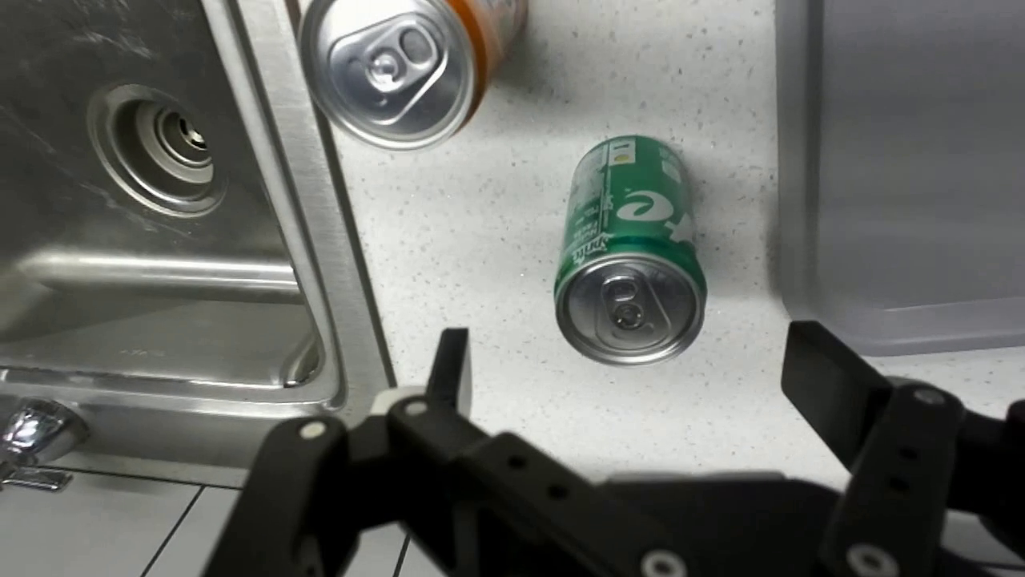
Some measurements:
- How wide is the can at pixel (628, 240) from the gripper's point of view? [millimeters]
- Something like 49 mm.
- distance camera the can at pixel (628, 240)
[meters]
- Its depth is about 0.206 m.
